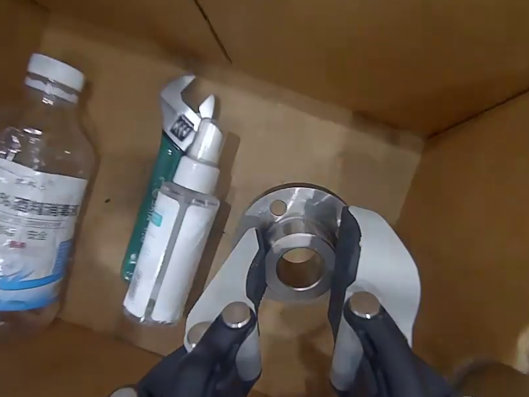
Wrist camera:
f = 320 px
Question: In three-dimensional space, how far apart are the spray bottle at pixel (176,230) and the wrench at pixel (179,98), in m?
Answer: 0.090 m

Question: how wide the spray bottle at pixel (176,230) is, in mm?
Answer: 38 mm

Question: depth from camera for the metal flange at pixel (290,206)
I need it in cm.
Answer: 13.5 cm

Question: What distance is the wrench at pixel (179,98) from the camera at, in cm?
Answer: 21.0 cm

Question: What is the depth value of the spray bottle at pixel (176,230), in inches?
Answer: 7.7 in

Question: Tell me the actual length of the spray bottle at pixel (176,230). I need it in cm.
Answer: 13.9 cm

